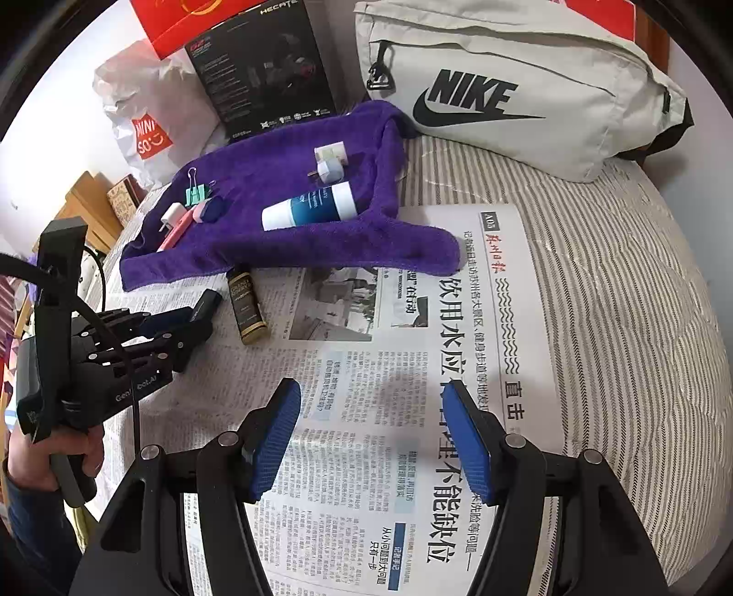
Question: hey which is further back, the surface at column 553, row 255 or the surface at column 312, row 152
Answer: the surface at column 312, row 152

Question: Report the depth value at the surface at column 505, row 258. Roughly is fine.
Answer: approximately 19cm

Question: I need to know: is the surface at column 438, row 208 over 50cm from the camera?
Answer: nope

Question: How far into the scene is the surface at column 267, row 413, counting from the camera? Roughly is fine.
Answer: approximately 9cm

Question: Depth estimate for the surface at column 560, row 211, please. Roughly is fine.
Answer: approximately 21cm

